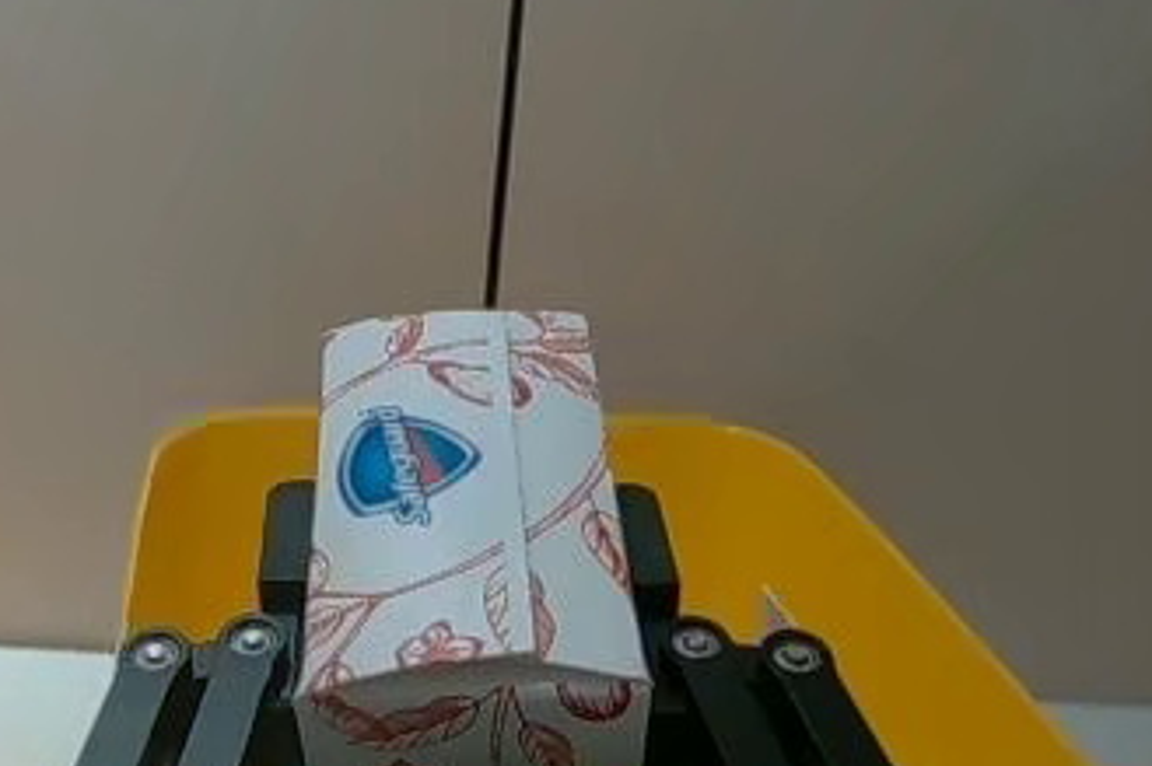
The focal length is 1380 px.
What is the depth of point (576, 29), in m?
0.438
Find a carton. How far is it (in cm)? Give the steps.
Pixel: (470, 676)
Edge pixels: (309, 568), (624, 560)
Span in pixels = √((624 - 309)² + (568 - 560)²) = 315 px
Actual span ≈ 3.4 cm
Distance = focal length × actual span / span in pixels = 1380 × 3.4 / 315 = 14.9 cm
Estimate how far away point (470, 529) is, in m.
0.148
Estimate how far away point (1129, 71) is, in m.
0.440
